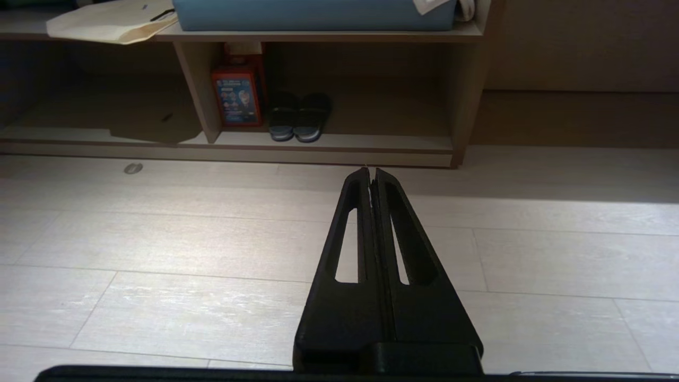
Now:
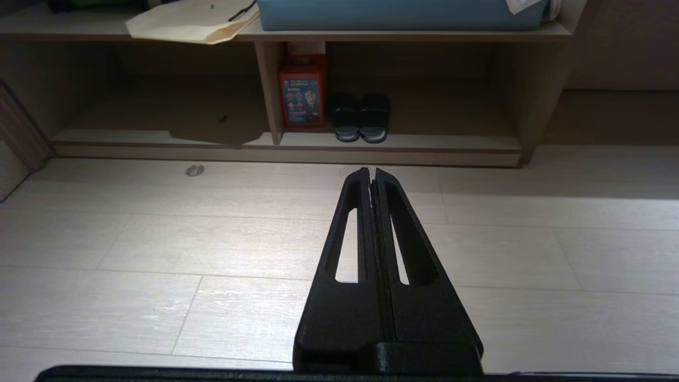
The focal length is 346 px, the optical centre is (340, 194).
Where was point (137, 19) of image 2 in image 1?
[59, 19]
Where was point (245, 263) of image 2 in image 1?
[161, 259]
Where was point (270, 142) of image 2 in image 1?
[205, 141]
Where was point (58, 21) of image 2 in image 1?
out of view
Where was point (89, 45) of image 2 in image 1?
[38, 44]
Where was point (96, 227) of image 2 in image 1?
[24, 223]
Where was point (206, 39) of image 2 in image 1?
[119, 39]
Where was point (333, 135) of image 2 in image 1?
[268, 134]
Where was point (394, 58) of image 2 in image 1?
[342, 59]
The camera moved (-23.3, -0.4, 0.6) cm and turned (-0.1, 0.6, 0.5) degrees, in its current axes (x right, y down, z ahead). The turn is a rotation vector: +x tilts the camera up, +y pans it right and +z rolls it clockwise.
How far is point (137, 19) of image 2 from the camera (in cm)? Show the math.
Match in image 1: (59, 19)
Lens distortion: small
With the camera's turn undone = (59, 19) rotated by (0.1, -0.6, -0.5) degrees = (51, 19)
Shift in x = 51 - 137 = -86 px
Pixels from centre = 51 - 340 = -289 px
Depth = (focal length * move right - pixels from centre * move ahead) / shift = (346 * (-23.3) - (-289) * 0.6) / (-86) = (-8061.8 - (-173.4)) / (-86) = -7888.4 / (-86) = 91.7 cm
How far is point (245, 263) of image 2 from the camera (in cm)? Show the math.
Match in image 1: (161, 259)
Lens distortion: small
With the camera's turn undone = (161, 259) rotated by (0.1, -0.6, -0.5) degrees = (157, 260)
Shift in x = 157 - 245 = -88 px
Pixels from centre = 157 - 340 = -183 px
Depth = (focal length * move right - pixels from centre * move ahead) / shift = (346 * (-23.3) - (-183) * 0.6) / (-88) = (-8061.8 - (-109.8)) / (-88) = -7952 / (-88) = 90.4 cm
